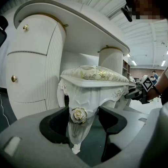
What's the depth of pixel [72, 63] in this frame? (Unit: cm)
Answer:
56.5 cm
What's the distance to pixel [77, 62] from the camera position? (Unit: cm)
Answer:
59.0 cm
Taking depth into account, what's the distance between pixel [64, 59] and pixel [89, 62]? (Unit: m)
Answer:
0.334 m
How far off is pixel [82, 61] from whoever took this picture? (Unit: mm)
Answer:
612 mm
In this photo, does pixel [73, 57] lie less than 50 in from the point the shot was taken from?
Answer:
Yes
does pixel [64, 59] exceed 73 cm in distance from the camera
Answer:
No
